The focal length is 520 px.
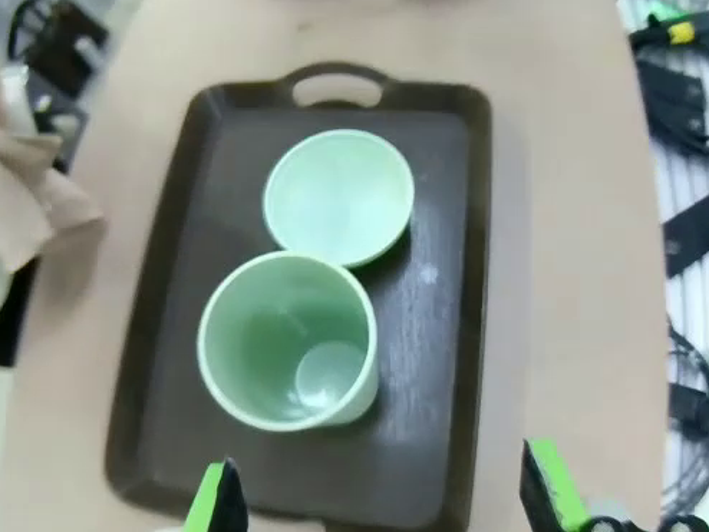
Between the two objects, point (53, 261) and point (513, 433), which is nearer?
point (513, 433)

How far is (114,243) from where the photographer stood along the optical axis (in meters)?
0.469

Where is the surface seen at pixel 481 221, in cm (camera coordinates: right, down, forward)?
(10.1, -3.6, 40.5)

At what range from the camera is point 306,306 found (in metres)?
0.325

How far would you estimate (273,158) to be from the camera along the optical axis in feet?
1.543

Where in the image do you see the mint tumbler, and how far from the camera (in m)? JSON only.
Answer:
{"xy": [289, 340], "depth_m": 0.359}

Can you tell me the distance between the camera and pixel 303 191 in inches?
16.14

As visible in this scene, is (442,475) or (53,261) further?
(53,261)

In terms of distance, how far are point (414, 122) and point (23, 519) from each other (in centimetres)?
53.1

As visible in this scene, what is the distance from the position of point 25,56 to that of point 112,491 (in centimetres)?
190.8

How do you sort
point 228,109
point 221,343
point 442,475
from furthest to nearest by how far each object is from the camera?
point 228,109 > point 442,475 > point 221,343

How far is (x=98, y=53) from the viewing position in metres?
1.878

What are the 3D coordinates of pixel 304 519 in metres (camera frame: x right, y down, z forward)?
(-0.037, 0.191, 0.360)

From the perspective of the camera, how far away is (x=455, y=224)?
1.404 ft

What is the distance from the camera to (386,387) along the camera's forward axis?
1.271 ft

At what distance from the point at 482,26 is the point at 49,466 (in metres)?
0.615

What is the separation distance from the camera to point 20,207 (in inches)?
14.89

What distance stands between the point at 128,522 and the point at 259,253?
0.261 m
